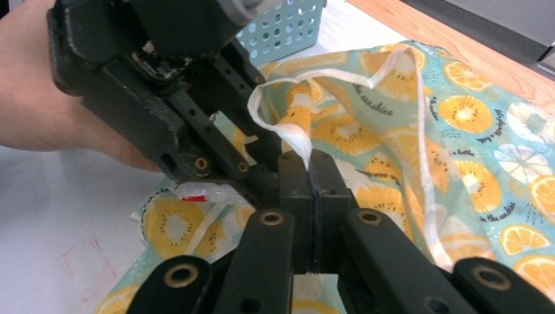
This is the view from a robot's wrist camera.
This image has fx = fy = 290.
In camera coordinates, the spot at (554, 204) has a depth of 217 mm.
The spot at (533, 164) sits 236 mm from the camera.
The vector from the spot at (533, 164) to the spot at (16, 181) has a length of 447 mm.
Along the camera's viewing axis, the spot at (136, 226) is 223 mm out.
